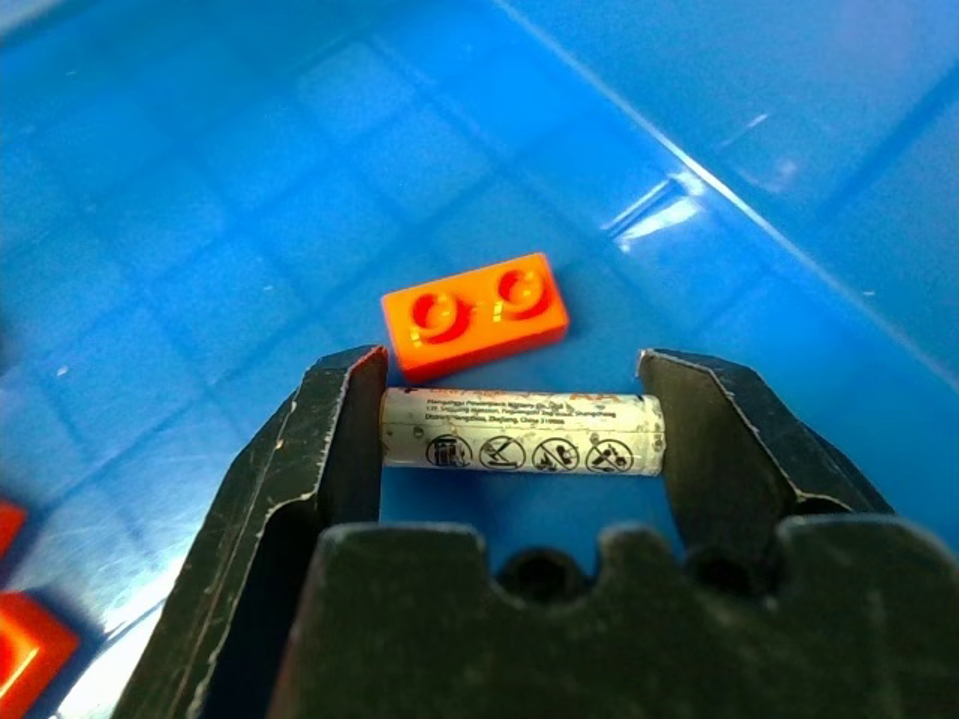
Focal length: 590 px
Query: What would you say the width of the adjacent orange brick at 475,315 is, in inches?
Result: Around 0.7 in
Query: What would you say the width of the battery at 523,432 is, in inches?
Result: Around 0.6 in
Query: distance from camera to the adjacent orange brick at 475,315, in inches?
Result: Around 4.2 in
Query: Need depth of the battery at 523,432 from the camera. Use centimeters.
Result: Around 10.4 cm
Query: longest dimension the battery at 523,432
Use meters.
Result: Around 0.050 m
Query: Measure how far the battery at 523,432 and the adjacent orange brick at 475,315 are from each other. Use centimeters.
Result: Around 2.2 cm
